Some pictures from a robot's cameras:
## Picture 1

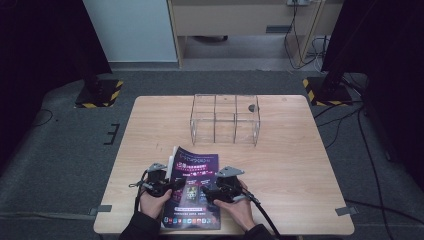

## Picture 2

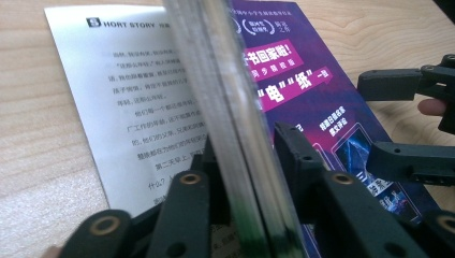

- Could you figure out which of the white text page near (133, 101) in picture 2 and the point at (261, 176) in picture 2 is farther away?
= white text page near (133, 101) in picture 2
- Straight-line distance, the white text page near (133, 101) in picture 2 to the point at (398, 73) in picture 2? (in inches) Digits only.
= 7.3
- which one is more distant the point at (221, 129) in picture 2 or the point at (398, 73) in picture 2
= point at (398, 73) in picture 2
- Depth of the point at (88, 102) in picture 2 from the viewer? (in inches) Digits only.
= 4.2
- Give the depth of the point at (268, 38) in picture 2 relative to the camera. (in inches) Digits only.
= 6.4
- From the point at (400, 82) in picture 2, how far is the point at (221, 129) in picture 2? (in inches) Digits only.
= 6.7
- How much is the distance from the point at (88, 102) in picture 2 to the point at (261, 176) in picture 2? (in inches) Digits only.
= 3.5
